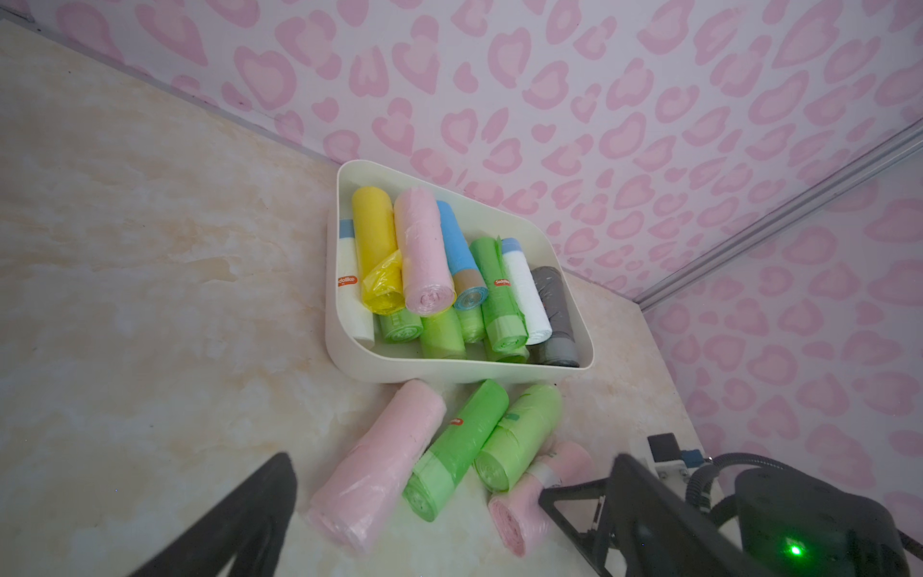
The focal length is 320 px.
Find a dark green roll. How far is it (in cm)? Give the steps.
Position in the image: (505, 325)
Edge pixels: (478, 239), (511, 350)
Size in the image = sqrt((511 - 478)**2 + (350 - 239)**2) = 116 px
True size ~ 14.9 cm
Depth = focal length * true size / size in the image = 320 * 14.9 / 116 = 41.1 cm
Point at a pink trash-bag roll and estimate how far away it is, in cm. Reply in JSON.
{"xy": [351, 508], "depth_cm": 23.6}
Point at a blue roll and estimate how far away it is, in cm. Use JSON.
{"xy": [466, 275], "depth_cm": 38.2}
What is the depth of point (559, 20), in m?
0.401
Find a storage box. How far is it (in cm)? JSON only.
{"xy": [392, 363], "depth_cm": 28.9}
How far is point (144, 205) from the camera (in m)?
0.316
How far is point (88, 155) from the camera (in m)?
0.312
